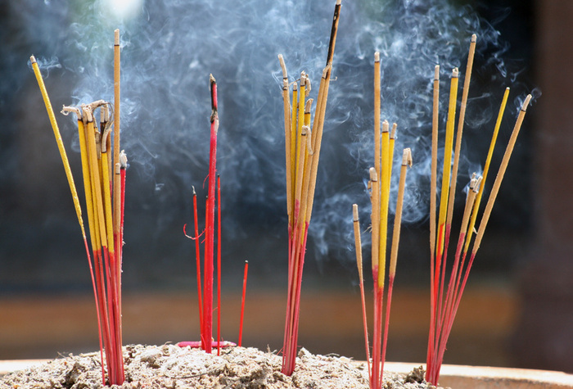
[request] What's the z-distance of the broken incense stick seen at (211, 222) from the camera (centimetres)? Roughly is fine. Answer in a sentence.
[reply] The range from the camera to the broken incense stick seen at (211, 222) is 55 centimetres.
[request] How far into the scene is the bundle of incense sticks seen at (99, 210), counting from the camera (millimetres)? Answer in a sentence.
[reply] Relative to the camera, the bundle of incense sticks seen at (99, 210) sits at a depth of 498 millimetres.
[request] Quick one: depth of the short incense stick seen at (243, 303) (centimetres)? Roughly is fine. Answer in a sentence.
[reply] In camera coordinates, the short incense stick seen at (243, 303) has a depth of 55 centimetres.
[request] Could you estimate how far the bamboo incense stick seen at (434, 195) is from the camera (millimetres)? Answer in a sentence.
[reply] The bamboo incense stick seen at (434, 195) has a depth from the camera of 535 millimetres.
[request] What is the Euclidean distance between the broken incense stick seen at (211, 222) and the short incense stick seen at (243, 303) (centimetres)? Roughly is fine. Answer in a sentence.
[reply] The Euclidean distance from the broken incense stick seen at (211, 222) to the short incense stick seen at (243, 303) measures 6 centimetres.
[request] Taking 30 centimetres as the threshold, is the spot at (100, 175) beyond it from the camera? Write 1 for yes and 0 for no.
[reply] 1
